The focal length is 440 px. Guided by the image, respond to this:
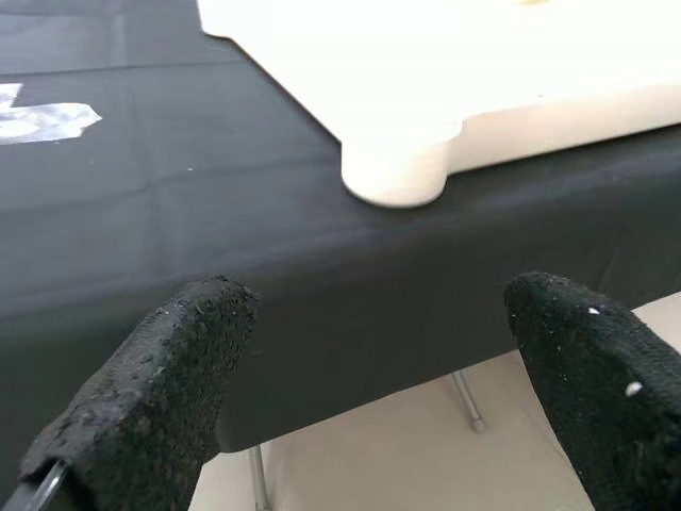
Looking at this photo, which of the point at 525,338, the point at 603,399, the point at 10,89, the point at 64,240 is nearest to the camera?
the point at 603,399

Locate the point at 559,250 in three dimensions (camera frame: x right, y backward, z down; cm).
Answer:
(11.6, -23.1, -0.3)

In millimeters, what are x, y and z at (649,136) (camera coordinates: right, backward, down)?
(200, -280, -78)

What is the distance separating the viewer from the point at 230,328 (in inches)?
3.43

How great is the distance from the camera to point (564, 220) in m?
0.222

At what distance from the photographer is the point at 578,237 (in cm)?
23.2

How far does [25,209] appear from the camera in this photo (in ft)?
0.613

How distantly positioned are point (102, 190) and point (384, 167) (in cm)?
13.3

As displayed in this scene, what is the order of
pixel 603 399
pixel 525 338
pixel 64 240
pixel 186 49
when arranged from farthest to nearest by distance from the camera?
pixel 186 49 → pixel 64 240 → pixel 525 338 → pixel 603 399

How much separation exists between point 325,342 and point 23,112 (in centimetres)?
22.7

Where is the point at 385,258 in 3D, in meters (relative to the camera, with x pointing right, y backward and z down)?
(0.018, -0.190, 0.001)

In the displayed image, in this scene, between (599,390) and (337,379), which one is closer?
(599,390)

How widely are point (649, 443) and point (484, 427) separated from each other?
35.57 inches

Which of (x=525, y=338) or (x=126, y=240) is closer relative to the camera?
(x=525, y=338)

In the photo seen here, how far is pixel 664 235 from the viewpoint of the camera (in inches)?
10.34

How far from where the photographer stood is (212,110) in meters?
0.278

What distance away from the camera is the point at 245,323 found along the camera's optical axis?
97 mm

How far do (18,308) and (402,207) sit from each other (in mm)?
157

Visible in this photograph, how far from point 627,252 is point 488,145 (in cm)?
11.5

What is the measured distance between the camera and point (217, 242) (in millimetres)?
180

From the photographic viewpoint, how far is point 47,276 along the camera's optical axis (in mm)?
159

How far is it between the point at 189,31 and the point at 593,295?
0.455 m
